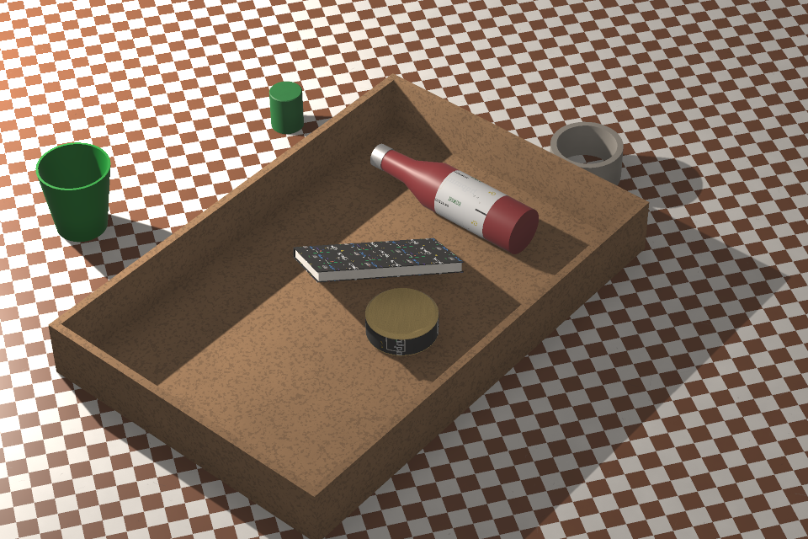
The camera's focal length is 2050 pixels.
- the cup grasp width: 0.08 m
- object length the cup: 0.12 m
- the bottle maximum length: 0.24 m
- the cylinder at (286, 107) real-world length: 0.07 m
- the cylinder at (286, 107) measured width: 0.04 m
